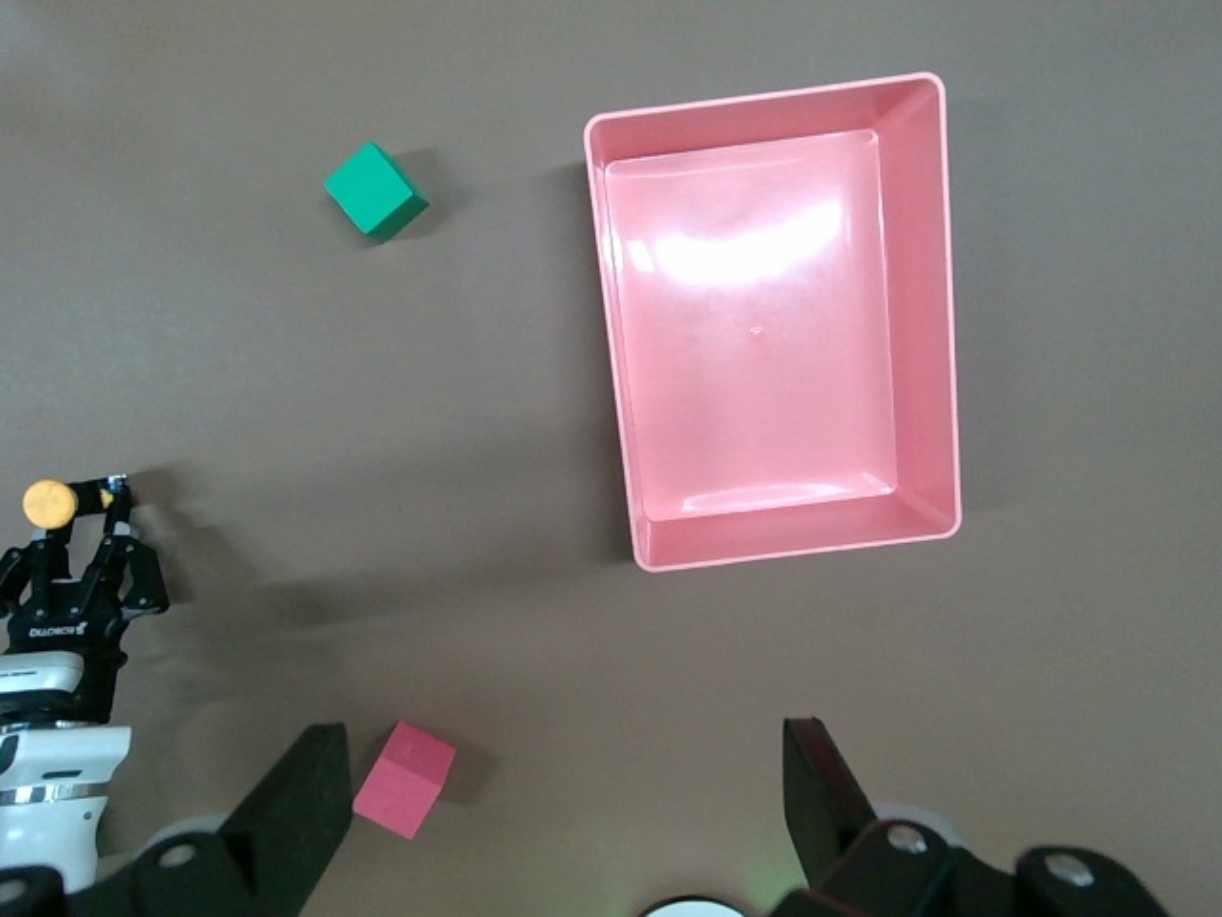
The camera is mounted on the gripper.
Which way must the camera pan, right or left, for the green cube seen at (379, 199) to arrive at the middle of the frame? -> left
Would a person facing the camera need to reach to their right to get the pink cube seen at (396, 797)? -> yes
